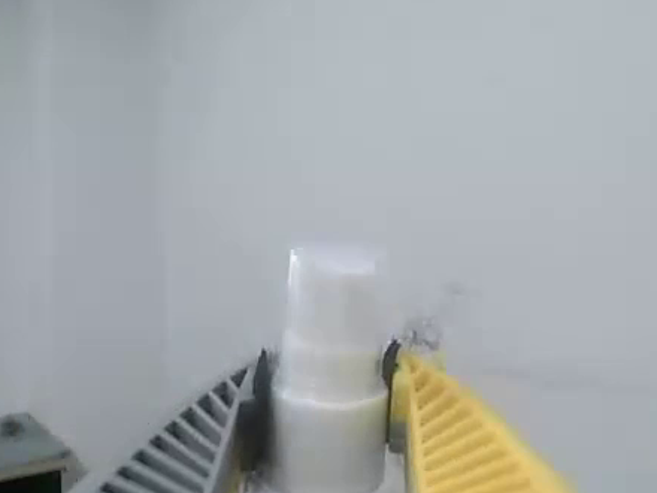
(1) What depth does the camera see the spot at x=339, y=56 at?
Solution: 82.8 cm
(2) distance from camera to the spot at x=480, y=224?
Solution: 66.7 cm
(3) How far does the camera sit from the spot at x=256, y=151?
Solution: 98.6 cm
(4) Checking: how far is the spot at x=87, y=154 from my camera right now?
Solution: 124.4 cm
